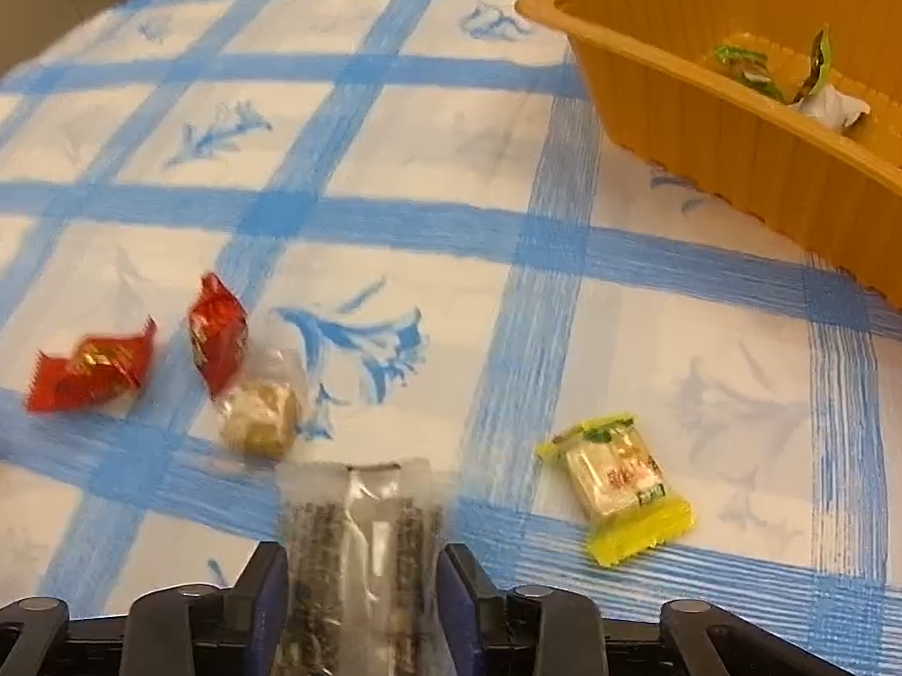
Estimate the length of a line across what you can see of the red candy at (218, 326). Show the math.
Real span ≈ 4.0 cm
Endpoints: (218, 278), (218, 394)
Span in the image = 394 - 278 = 116 px
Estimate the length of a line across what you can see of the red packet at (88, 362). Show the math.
Real span ≈ 2.3 cm
Endpoints: (82, 338), (100, 403)
Span in the image = sqrt((100 - 82)^2 + (403 - 338)^2) = 67 px
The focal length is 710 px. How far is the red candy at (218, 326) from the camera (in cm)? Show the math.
Distance from the camera = focal length * real span / span in the image = 710 * 4.0 / 116 = 24.5 cm
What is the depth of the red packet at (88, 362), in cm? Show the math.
Distance from the camera = focal length * real span / span in the image = 710 * 2.3 / 67 = 24.4 cm
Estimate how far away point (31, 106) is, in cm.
39.9
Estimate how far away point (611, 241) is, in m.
0.249
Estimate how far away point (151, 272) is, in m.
0.279
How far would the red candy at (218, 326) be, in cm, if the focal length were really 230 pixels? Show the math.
Distance from the camera = focal length * real span / span in the image = 230 * 4.0 / 116 = 7.9 cm
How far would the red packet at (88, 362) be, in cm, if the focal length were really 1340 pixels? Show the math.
Distance from the camera = focal length * real span / span in the image = 1340 * 2.3 / 67 = 46.0 cm
